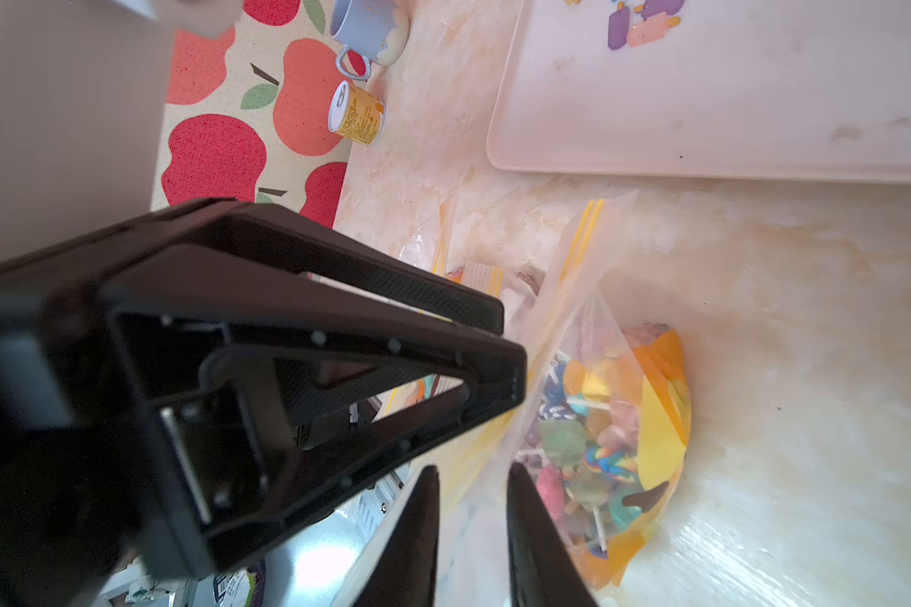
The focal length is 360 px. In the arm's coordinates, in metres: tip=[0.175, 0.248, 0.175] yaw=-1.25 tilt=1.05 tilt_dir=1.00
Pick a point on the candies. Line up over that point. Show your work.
Candies: at (593, 443)
Spot straight below the gripper: (470, 486)
Error right in the image ≈ -0.025 m, after correcting for the viewing angle (in raw pixels, the point is right of the landing spot)
Error up in the image ≈ 0.000 m
Image right, in the arm's axes = (cos(yaw), sin(yaw)) = (cos(-1.25), sin(-1.25)) = (0.315, -0.949)
Image up, in the arm's axes = (-sin(yaw), cos(yaw)) = (0.949, 0.315)
Move = error right · image right + error up · image up = -0.025 · (0.315, -0.949) + 0.000 · (0.949, 0.315) = (-0.008, 0.024) m
New position = tip + move = (0.175, 0.248) + (-0.008, 0.024) = (0.167, 0.272) m
Distance to move = √((-0.008)² + 0.024²) = 0.025 m
Lined up before moving (within 0.02 m)? 0.025 ≥ 0.02, so no
